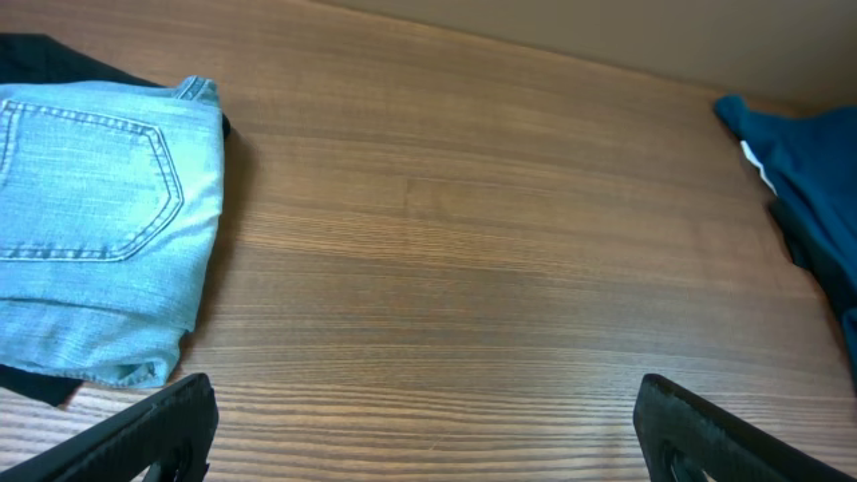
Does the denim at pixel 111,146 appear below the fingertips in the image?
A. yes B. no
B.
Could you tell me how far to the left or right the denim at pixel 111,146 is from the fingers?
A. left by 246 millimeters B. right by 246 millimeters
A.
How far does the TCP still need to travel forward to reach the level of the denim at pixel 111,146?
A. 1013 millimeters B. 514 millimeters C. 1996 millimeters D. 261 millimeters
D.
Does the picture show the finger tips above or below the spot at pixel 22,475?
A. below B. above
B.
